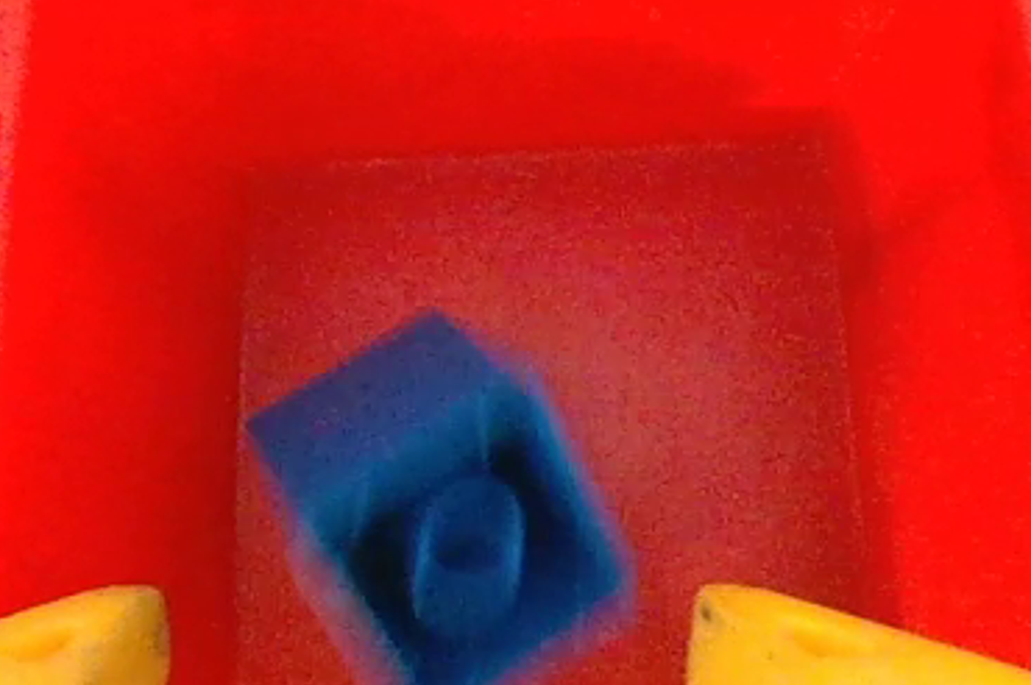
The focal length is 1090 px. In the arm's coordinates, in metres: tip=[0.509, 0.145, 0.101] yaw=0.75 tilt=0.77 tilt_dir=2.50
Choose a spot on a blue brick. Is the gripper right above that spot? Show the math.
Blue brick: pixel (438, 519)
Spot straight below the gripper: (475, 624)
Gap right in the image ≈ -0.003 m
Gap up in the image ≈ 0.011 m
Image right, in the arm's axes = (cos(yaw), sin(yaw)) = (cos(0.75), sin(0.75)) = (0.732, 0.682)
Image up, in the arm's axes = (-sin(yaw), cos(yaw)) = (-0.682, 0.732)
Move = gap right × image right + gap up × image up = -0.003 × (0.732, 0.682) + 0.011 × (-0.682, 0.732) = (-0.010, 0.006) m
Target = tip + move = (0.509, 0.145) + (-0.010, 0.006) = (0.499, 0.151) m
Distance to move = √((-0.010)² + 0.006²) = 0.012 m
Lined up (within 0.02 m)? 0.012 < 0.02, so yes
